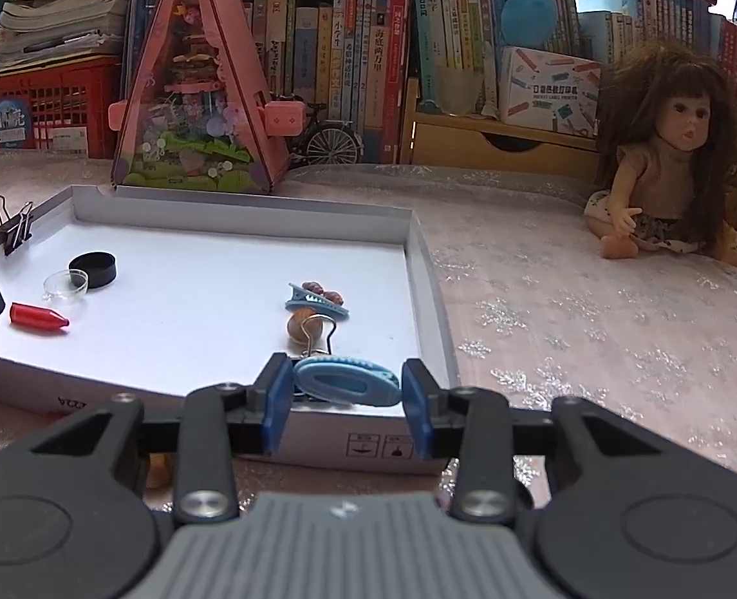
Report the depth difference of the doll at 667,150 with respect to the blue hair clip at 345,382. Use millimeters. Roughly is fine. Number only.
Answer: 301
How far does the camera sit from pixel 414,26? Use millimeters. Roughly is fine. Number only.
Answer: 514
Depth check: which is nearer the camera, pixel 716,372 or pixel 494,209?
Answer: pixel 716,372
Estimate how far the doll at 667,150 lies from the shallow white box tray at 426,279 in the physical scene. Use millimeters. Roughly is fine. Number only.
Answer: 349
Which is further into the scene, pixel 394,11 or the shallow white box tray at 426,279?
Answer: pixel 394,11
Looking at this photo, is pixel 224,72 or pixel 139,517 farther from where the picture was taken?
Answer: pixel 224,72
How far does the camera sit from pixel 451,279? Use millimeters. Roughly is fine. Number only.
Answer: 356
